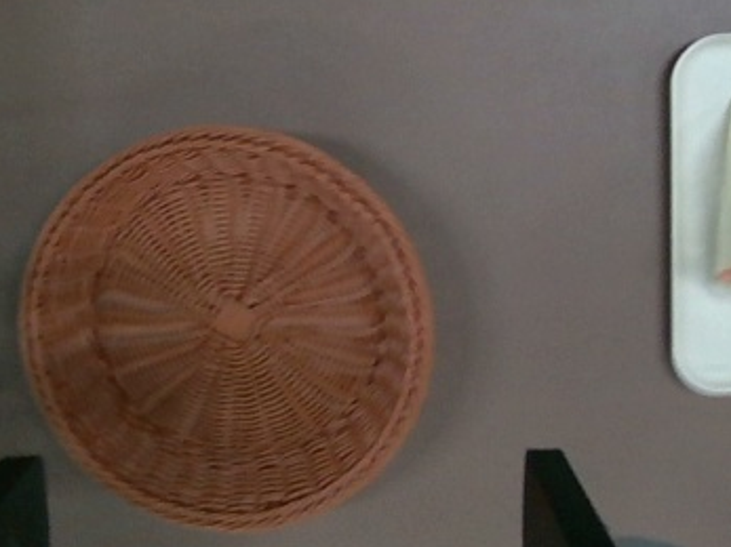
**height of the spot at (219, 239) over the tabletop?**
0.015 m

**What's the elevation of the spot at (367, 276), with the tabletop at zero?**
0.016 m

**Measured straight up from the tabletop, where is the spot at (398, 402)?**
0.050 m

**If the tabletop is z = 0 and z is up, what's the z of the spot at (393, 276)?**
0.042 m

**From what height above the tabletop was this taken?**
0.607 m

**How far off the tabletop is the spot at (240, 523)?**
0.052 m

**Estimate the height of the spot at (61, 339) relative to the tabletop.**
0.038 m

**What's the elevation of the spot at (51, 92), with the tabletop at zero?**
0.000 m

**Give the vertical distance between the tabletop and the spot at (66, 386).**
0.042 m

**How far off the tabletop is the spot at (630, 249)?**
0.000 m

